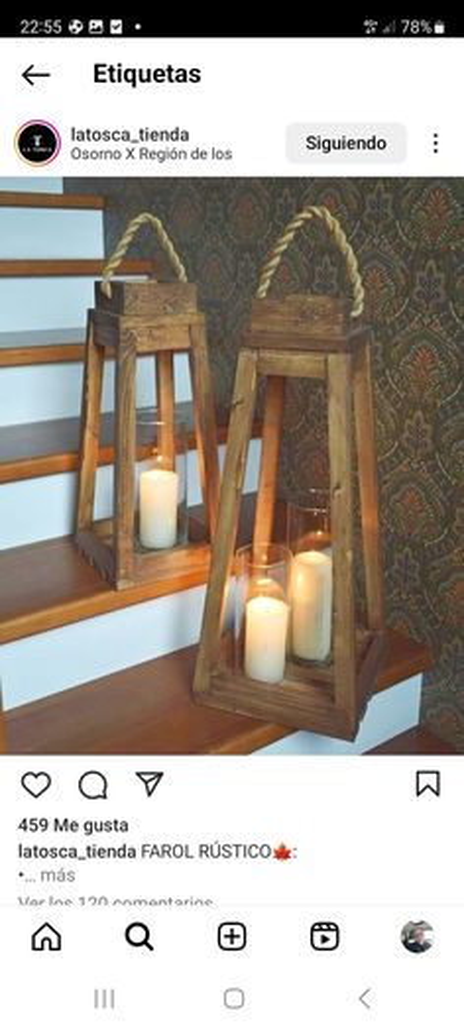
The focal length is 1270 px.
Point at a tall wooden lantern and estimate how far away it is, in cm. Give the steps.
Location: (315, 560)
Edges: (288, 721), (311, 207)
Span in the image = √((311 − 288)² + (721 − 207)²) = 515 px
Actual span ≈ 76.5 cm
Depth = focal length × actual span ÷ span in the image = 1270 × 76.5 ÷ 515 = 188.7 cm
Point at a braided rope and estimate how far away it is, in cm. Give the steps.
Location: (339, 242)
Edges: (278, 240), (358, 270)
Span in the image = √((358 − 278)² + (270 − 240)²) = 85 px
Actual span ≈ 11.8 cm
Depth = focal length × actual span ÷ span in the image = 1270 × 11.8 ÷ 85 = 176.3 cm
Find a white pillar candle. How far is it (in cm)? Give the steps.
Location: (311, 605)
Edges: (311, 550), (311, 660)
Span in the image = 660 − 550 = 110 px
Actual span ≈ 16.6 cm
Depth = focal length × actual span ÷ span in the image = 1270 × 16.6 ÷ 110 = 191.7 cm
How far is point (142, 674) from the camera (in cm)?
203.4
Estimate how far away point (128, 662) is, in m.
2.06
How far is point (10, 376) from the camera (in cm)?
236.1
